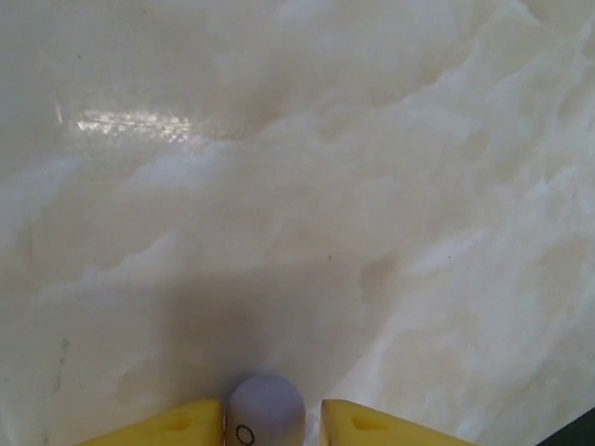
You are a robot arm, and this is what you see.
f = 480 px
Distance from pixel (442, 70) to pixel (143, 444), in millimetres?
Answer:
91 millimetres
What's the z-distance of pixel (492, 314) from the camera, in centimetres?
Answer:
14.1 centimetres
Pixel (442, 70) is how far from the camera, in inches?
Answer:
4.0 inches
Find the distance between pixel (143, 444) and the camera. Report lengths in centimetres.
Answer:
6.9 centimetres
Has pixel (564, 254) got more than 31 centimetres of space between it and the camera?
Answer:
nope
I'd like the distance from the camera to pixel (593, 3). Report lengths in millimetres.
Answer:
126 millimetres
